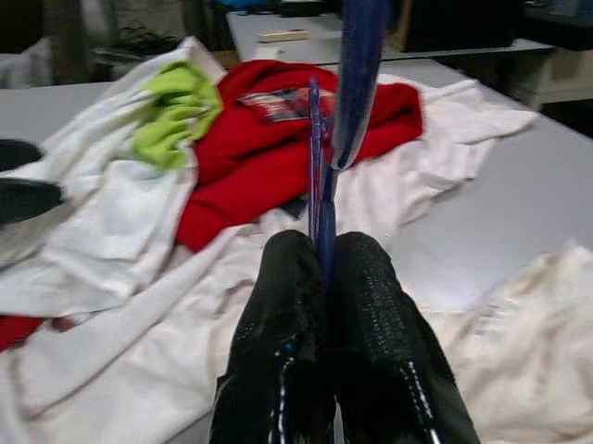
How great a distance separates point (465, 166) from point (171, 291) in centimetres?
30.4

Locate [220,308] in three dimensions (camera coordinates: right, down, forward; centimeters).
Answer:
(-4.5, 5.4, 22.3)

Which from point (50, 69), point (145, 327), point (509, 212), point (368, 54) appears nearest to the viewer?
point (368, 54)

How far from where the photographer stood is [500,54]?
31.97 inches

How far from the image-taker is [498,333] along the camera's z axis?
0.193 meters

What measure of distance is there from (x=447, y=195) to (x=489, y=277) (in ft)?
0.360

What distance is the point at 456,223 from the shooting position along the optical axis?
0.331 meters

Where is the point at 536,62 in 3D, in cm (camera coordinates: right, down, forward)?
(54.4, -35.2, 84.9)

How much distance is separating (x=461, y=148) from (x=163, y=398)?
36.4cm

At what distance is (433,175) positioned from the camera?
1.179 feet

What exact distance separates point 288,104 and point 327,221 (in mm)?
285

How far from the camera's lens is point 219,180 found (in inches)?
11.53

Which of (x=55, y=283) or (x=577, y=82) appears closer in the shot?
(x=55, y=283)

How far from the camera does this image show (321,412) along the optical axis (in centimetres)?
6.2

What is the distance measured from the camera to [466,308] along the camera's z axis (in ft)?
0.833

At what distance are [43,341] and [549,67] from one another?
1037 mm

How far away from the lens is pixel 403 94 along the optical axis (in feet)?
1.267

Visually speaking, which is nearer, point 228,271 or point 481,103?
point 228,271

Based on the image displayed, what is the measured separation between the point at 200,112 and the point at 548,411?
312 mm

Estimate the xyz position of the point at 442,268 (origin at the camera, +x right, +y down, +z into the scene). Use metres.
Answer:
(0.111, 0.039, 0.286)

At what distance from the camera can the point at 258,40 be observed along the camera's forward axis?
3.005ft

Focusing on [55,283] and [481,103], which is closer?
[55,283]

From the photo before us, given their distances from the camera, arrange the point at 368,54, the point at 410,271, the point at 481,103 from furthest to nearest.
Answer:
the point at 481,103 > the point at 410,271 > the point at 368,54
